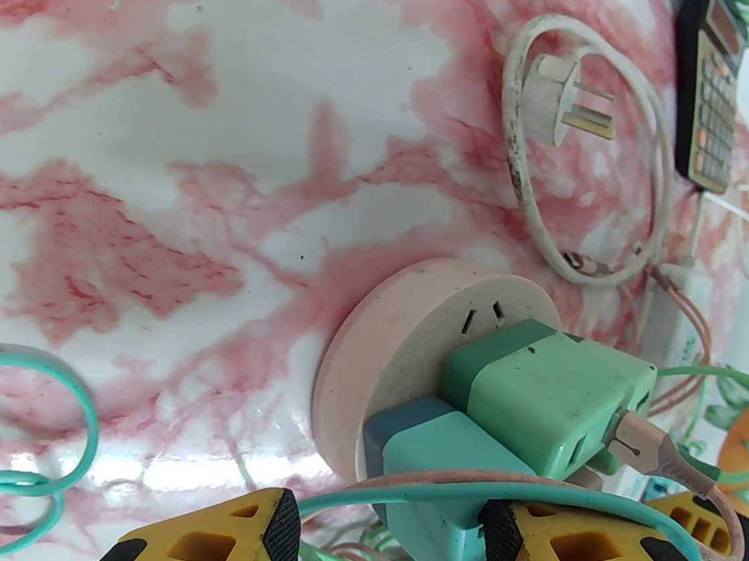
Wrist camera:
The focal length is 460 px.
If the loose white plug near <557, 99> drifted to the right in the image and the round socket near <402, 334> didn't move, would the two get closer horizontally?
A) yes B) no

B) no

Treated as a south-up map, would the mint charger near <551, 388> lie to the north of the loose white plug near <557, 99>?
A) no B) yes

B) yes

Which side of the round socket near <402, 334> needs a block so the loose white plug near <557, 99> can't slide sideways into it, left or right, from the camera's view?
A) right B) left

A) right

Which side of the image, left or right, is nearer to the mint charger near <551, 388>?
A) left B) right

B) right

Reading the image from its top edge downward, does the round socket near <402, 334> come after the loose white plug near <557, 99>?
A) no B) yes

B) yes

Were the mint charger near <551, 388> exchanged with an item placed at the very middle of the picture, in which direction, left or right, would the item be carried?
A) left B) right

B) right

